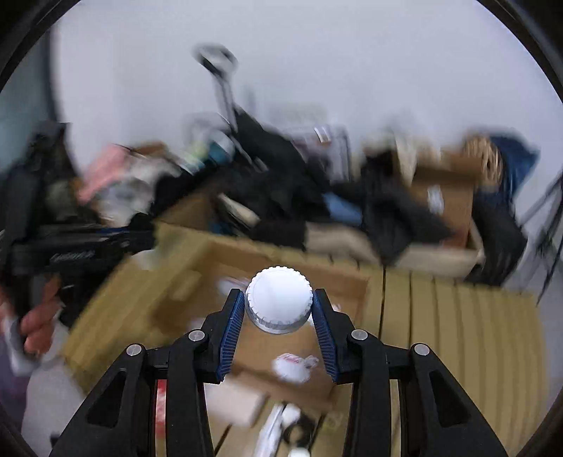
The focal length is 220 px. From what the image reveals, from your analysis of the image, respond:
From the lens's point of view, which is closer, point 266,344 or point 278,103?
point 266,344

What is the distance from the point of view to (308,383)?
25.2cm

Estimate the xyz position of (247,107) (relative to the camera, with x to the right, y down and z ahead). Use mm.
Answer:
(-129, -563, 798)

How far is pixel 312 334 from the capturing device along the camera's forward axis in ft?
1.02

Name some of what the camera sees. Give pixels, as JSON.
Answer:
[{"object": "slatted wooden table", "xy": [457, 316]}]

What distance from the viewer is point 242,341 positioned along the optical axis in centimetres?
31.1

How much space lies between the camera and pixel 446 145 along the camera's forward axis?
0.58 m

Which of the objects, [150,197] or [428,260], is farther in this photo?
[150,197]

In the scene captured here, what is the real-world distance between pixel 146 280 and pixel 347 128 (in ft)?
2.68

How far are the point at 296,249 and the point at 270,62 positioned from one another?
28.59 inches

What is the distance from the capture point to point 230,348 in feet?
0.27

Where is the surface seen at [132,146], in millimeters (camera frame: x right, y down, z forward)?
(-972, -616, 1109)

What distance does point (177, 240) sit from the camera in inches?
20.54

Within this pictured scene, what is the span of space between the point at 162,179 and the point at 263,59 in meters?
0.60

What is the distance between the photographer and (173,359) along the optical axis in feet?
0.20

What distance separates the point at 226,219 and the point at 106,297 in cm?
40.8

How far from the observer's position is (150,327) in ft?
1.09

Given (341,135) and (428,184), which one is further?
(341,135)
